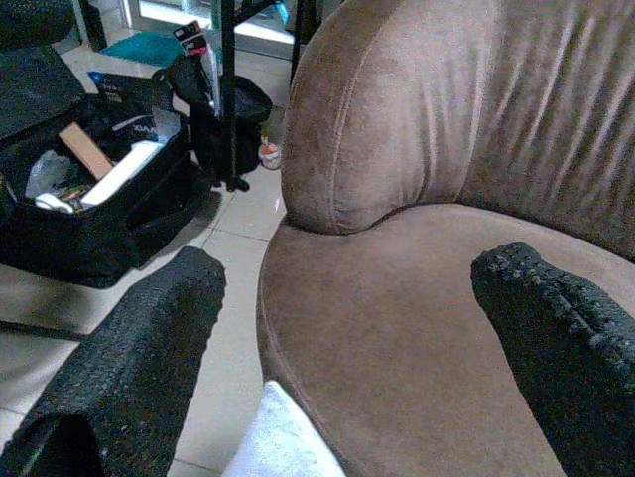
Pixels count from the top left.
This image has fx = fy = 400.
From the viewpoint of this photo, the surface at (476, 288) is 4.2 in away.
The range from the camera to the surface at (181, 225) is 39.5 in.
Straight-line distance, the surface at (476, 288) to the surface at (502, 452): 14.0 in.
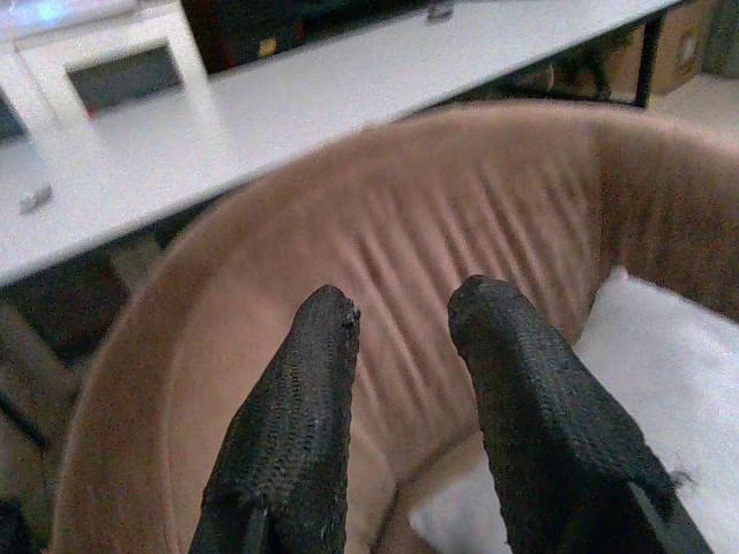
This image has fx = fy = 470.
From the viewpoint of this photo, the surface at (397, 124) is 23.7 in away.
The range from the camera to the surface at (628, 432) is 2.4 in.
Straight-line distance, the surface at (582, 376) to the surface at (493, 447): 0.7 in.
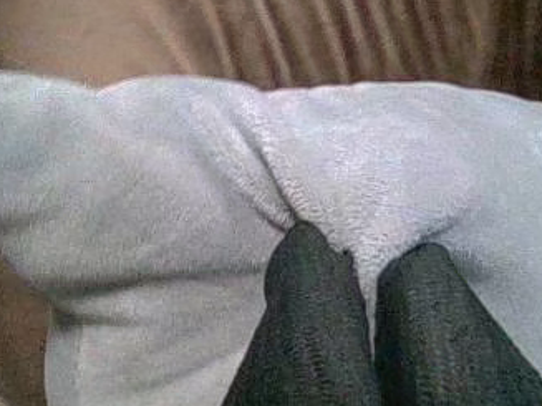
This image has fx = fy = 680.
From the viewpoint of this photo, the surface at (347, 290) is 3.2 in away.
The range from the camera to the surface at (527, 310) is 4.4 in.
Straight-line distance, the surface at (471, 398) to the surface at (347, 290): 0.9 in.
